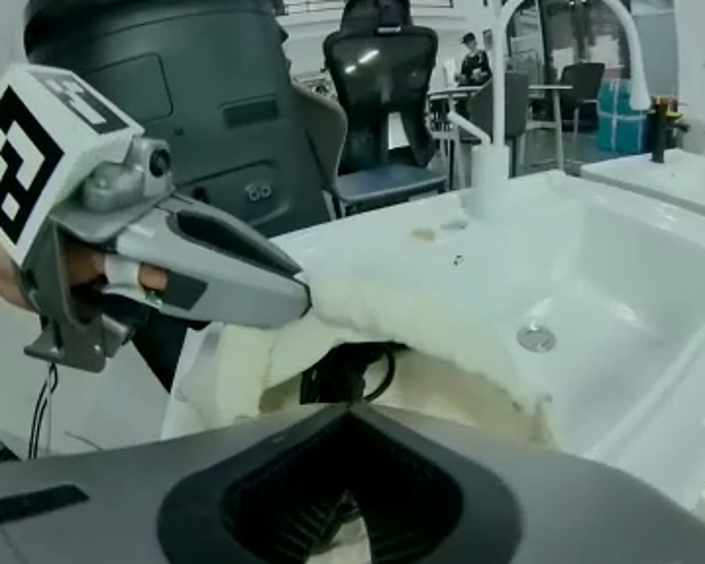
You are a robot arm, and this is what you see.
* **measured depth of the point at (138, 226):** 12.3 centimetres
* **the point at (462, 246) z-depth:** 40.9 centimetres
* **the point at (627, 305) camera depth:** 38.1 centimetres
